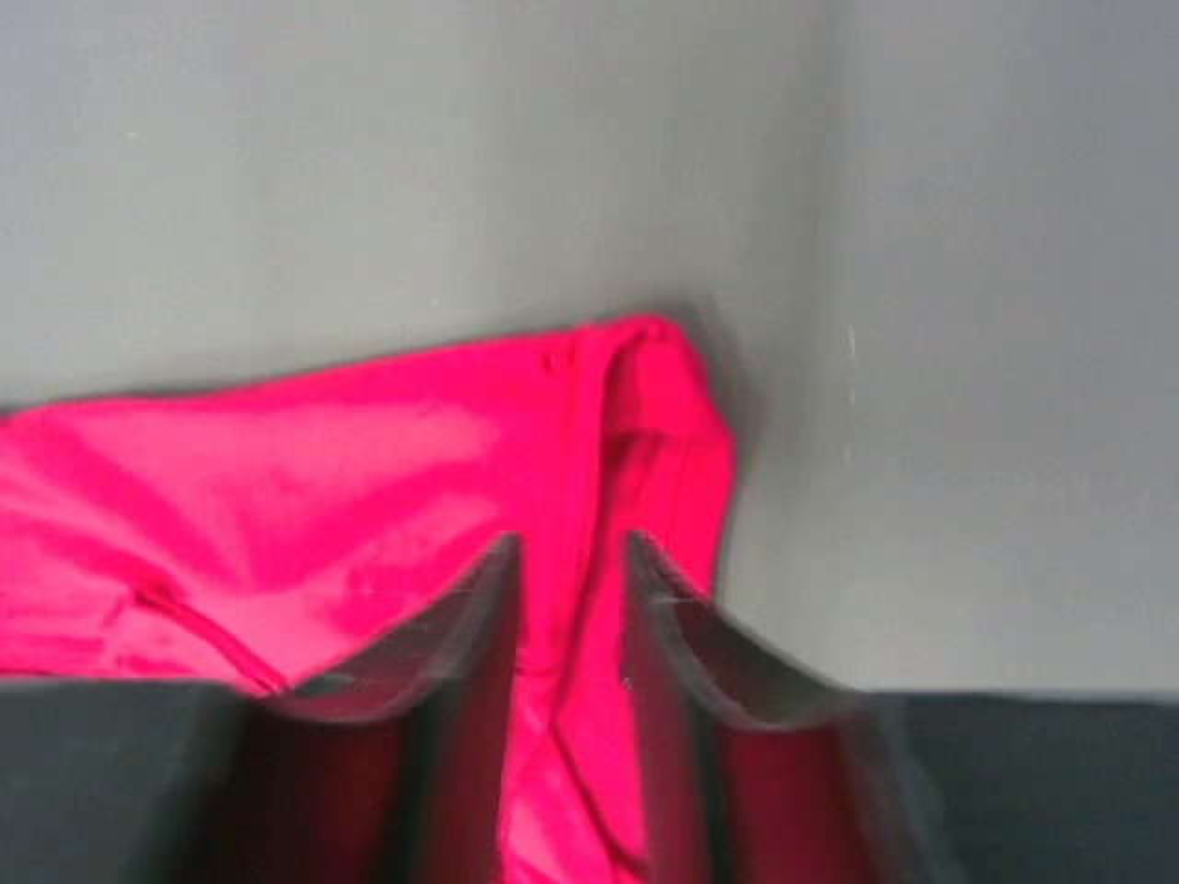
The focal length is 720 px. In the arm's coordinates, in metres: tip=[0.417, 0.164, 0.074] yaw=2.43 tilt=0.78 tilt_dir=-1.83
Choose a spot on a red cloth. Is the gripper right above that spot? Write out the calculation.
Red cloth: pixel (234, 535)
Going straight down, the gripper lands at: (645, 493)
Error right in the picture ~ -0.154 m
Error up in the picture ~ -0.031 m
Picture right, in the arm's axes = (cos(yaw), sin(yaw)) = (cos(2.43), sin(2.43)) = (-0.757, 0.653)
Picture up, in the arm's axes = (-sin(yaw), cos(yaw)) = (-0.653, -0.757)
Move = error right * picture right + error up * picture up = -0.154 * (-0.757, 0.653) + (-0.031) * (-0.653, -0.757) = (0.137, -0.077) m
New position = tip + move = (0.417, 0.164) + (0.137, -0.077) = (0.554, 0.087) m
Distance to move = sqrt(0.137**2 + (-0.077)**2) = 0.157 m
Lined up (within 0.02 m)? 0.157 >= 0.02, so no
